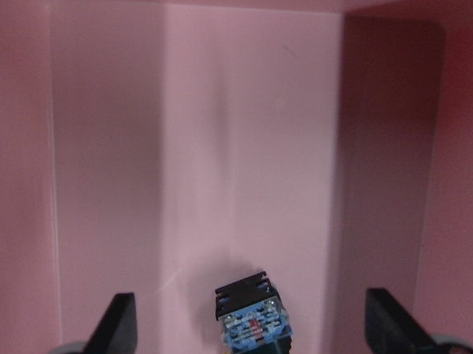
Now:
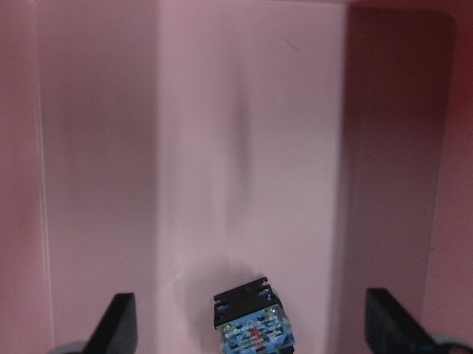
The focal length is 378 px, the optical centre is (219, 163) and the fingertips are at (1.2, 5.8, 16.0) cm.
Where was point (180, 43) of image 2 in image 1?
[186, 49]
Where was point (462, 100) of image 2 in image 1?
[450, 103]
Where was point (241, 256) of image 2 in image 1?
[242, 251]
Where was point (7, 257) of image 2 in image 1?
[21, 253]
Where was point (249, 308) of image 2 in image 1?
[249, 300]
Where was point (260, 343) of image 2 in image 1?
[259, 333]
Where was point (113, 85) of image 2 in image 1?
[121, 89]
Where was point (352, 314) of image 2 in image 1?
[346, 308]
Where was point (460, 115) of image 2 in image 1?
[449, 117]
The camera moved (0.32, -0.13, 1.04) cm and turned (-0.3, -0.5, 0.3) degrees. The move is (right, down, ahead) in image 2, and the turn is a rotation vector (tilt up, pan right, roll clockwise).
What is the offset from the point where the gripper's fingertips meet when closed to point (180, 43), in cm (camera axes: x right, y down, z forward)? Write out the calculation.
Match in image 1: (186, 49)
Lens distortion: small
With the camera's turn undone = (186, 49) rotated by (0.3, 0.5, -0.3) degrees = (189, 47)
Disparity in x = 189 - 180 = 9 px, too small to triangulate
Estimated depth: about 18.9 cm
Right of the camera = (x - centre x) * depth / focal length = (180 - 219) * 18.9 / 378 = -1.9 cm
Down from the camera = (y - centre y) * depth / focal length = (43 - 163) * 18.9 / 378 = -6.0 cm
Offset = (right, down, depth) - fingertips = (-1.9, -6.0, 18.9) - (1.2, 5.8, 16.0) = (-3.1, -11.8, 2.9) cm
If I closed now, would that point be between the fingertips? no
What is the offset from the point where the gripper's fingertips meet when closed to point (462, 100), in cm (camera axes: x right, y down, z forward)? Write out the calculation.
Match in image 1: (450, 103)
Lens distortion: small
With the camera's turn undone = (450, 103) rotated by (0.3, 0.5, -0.3) degrees = (454, 99)
Disparity in x = 454 - 462 = -8 px, too small to triangulate
Estimated depth: about 20.0 cm
Right of the camera = (x - centre x) * depth / focal length = (462 - 219) * 20.0 / 378 = 12.9 cm
Down from the camera = (y - centre y) * depth / focal length = (100 - 163) * 20.0 / 378 = -3.3 cm
Offset = (right, down, depth) - fingertips = (12.9, -3.3, 20.0) - (1.2, 5.8, 16.0) = (11.7, -9.1, 4.0) cm
If I closed now, would that point be between the fingertips? no
